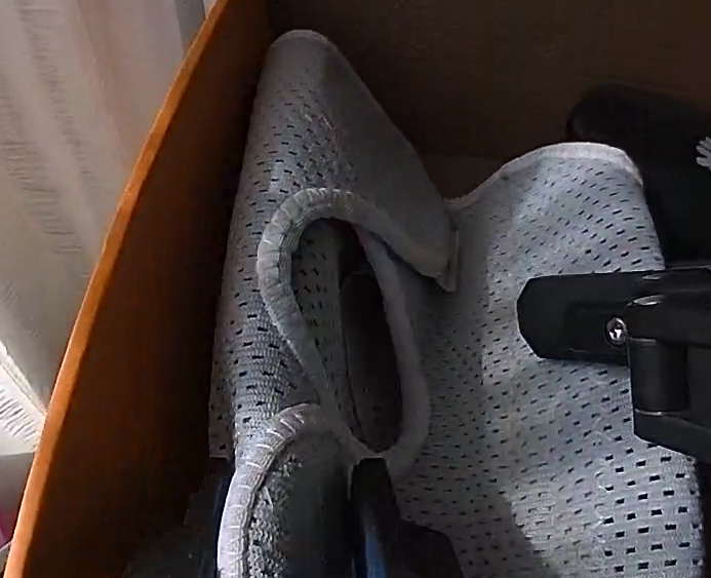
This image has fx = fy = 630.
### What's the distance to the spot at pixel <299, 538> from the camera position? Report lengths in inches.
3.7 in.

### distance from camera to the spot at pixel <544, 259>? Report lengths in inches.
6.6 in.

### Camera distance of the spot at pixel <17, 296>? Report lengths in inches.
10.8 in.

